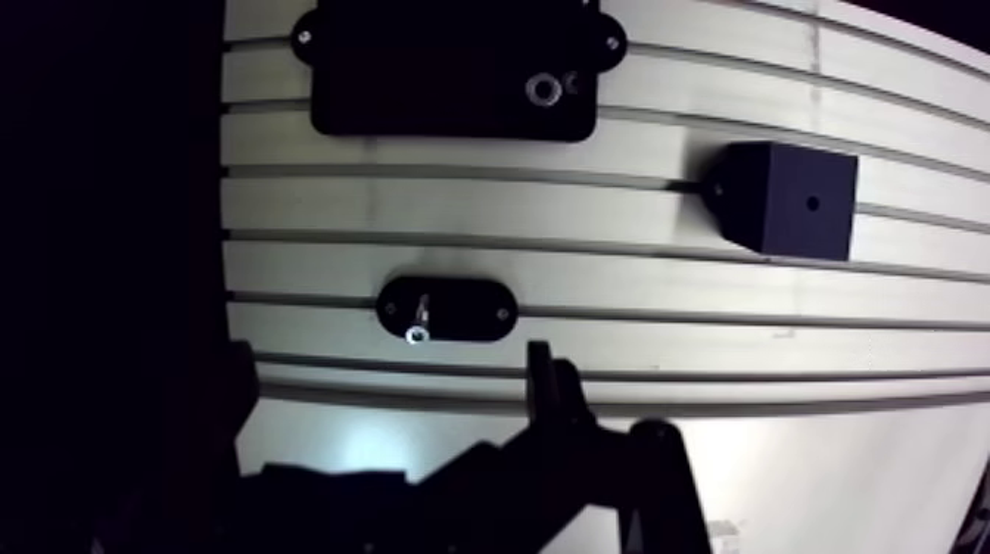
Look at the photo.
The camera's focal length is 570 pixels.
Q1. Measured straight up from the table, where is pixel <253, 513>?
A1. Relative to the table, the height of pixel <253, 513> is 331 mm.

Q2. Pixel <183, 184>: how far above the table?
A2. Pixel <183, 184> is 46 mm above the table.

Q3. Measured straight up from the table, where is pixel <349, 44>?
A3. Pixel <349, 44> is 16 mm above the table.

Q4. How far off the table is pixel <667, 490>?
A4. Pixel <667, 490> is 318 mm above the table.

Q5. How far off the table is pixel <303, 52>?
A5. Pixel <303, 52> is 18 mm above the table.

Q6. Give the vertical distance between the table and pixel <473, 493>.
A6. Relative to the table, the height of pixel <473, 493> is 324 mm.

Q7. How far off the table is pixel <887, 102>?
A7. Pixel <887, 102> is 0 mm above the table.

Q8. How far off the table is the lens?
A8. The camera is 409 mm above the table.

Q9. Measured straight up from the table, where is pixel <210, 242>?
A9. Relative to the table, the height of pixel <210, 242> is 15 mm.

